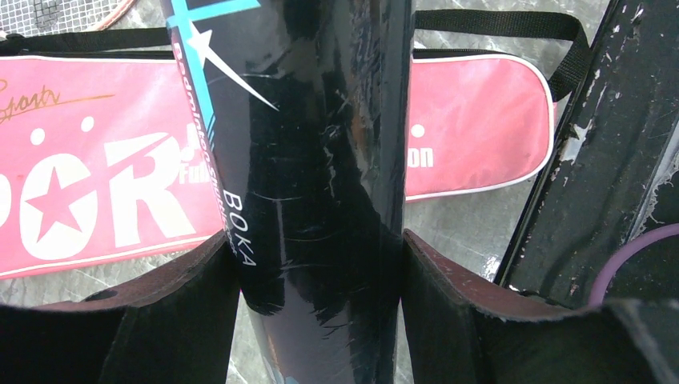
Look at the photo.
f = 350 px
The depth of the spot at pixel (x=34, y=278) exceeds that of the spot at pixel (x=417, y=273) by 24.6 cm.
The camera sees the spot at pixel (x=299, y=91) at a depth of 7.3 cm.
The direct distance between the spot at pixel (x=186, y=298) and the spot at pixel (x=143, y=326) works out to 1.9 cm.
The direct distance between the spot at pixel (x=343, y=75) and the spot at pixel (x=423, y=300) works out to 6.9 cm.
